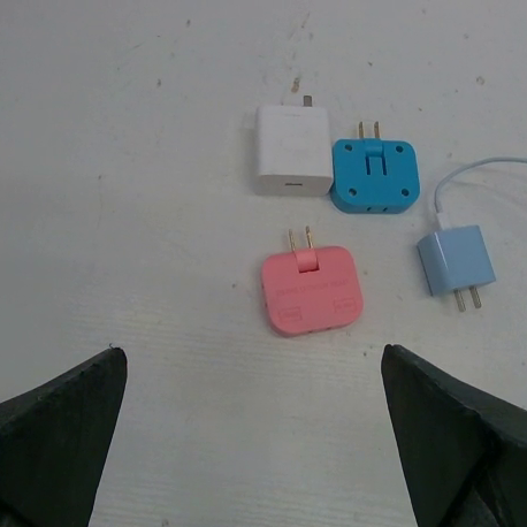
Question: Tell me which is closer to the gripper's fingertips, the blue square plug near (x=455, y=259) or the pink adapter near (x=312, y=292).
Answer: The pink adapter

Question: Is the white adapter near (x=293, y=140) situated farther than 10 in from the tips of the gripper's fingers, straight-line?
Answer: No

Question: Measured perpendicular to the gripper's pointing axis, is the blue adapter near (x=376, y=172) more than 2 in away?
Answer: Yes

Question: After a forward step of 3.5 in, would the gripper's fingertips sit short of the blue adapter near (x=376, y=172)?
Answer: Yes

